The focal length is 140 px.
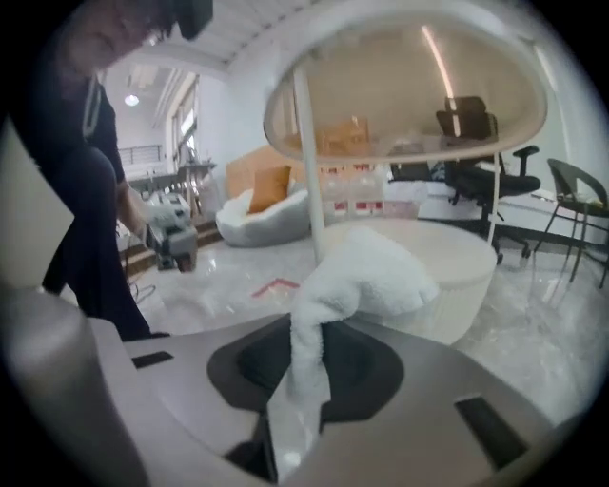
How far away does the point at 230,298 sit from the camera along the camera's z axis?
467 mm

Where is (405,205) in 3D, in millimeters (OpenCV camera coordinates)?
(596, -229, 773)

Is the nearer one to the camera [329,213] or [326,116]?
[326,116]

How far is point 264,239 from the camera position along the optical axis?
1.003 metres

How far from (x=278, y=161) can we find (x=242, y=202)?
61.6 centimetres

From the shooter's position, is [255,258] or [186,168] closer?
[255,258]

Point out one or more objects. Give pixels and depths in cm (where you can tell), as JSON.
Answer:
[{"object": "cloth", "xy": [370, 276]}, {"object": "leg", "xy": [306, 161], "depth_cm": 12.3}]

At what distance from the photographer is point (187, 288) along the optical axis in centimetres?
52.6

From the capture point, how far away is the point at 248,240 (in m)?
1.001

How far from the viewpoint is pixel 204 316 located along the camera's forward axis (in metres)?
0.371

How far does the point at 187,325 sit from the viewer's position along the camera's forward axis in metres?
0.325

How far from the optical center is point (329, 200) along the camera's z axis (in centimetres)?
108.7

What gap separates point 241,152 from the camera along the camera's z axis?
1761 mm

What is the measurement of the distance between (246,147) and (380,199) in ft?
6.077

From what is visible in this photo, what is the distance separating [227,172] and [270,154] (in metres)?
0.896

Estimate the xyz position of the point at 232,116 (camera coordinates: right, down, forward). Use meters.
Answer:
(-1.168, -1.955, 1.641)

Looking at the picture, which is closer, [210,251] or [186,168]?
[210,251]

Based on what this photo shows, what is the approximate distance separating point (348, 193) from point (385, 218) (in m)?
0.330
